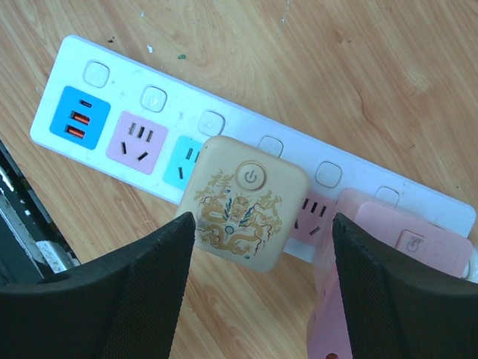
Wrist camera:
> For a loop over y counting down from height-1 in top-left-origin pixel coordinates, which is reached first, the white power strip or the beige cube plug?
The beige cube plug.
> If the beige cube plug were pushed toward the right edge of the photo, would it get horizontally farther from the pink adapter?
No.
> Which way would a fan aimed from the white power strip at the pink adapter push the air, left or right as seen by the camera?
Right.
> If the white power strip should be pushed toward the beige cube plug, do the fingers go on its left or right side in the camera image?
Left.
